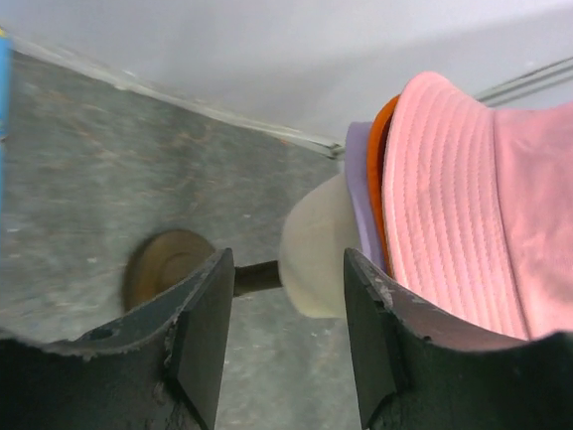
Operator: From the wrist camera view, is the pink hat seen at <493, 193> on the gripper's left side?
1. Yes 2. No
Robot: 2
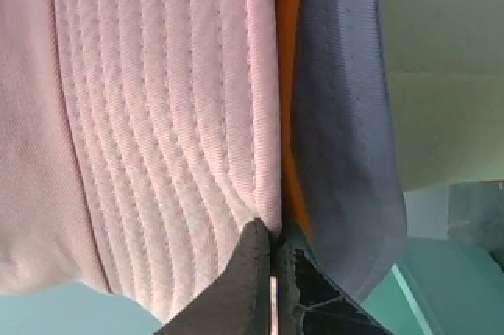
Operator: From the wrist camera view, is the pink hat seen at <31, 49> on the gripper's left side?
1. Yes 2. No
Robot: 1
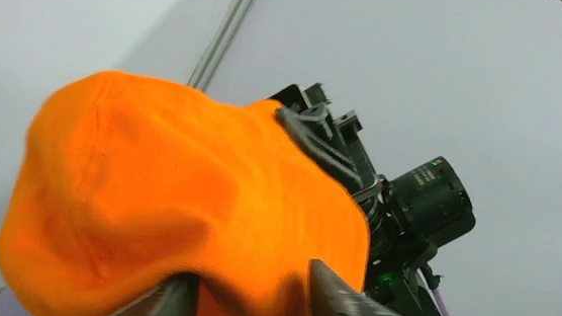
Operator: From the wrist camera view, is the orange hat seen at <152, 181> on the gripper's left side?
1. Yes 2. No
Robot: 1
